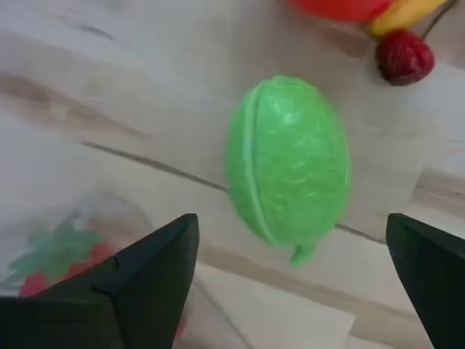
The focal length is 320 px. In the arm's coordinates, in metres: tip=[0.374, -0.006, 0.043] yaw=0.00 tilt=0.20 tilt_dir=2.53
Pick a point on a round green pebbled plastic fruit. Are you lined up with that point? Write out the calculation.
Round green pebbled plastic fruit: at (287, 155)
Spot straight below the gripper: (303, 216)
Gap right in the picture: about -0.006 m
Gap up in the picture: about 0.023 m
Picture right, in the arm's axes = (cos(yaw), sin(yaw)) = (cos(0.00), sin(0.00)) = (1.000, 0.000)
Picture up, in the arm's axes = (-sin(yaw), cos(yaw)) = (0.000, 1.000)
Move = gap right * picture right + gap up * picture up = -0.006 * (1.000, 0.000) + 0.023 * (0.000, 1.000) = (-0.006, 0.023) m
Goal = tip + move = (0.374, -0.006) + (-0.006, 0.023) = (0.368, 0.017) m
Length of the move = sqrt((-0.006)^2 + 0.023^2) = 0.024 m
Lined up (within 0.02 m)? 0.024 >= 0.02, so no
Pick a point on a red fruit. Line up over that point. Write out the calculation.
Red fruit: at (405, 57)
Spot straight below the gripper: (303, 216)
Gap right in the picture: about 0.037 m
Gap up in the picture: about 0.058 m
Picture right, in the arm's axes = (cos(yaw), sin(yaw)) = (cos(0.00), sin(0.00)) = (1.000, 0.000)
Picture up, in the arm's axes = (-sin(yaw), cos(yaw)) = (0.000, 1.000)
Move = gap right * picture right + gap up * picture up = 0.037 * (1.000, 0.000) + 0.058 * (0.000, 1.000) = (0.037, 0.058) m
Goal = tip + move = (0.374, -0.006) + (0.037, 0.058) = (0.411, 0.052) m
Length of the move = sqrt(0.037^2 + 0.058^2) = 0.069 m
Lined up before the move (within 0.02 m)? 0.069 >= 0.02, so no
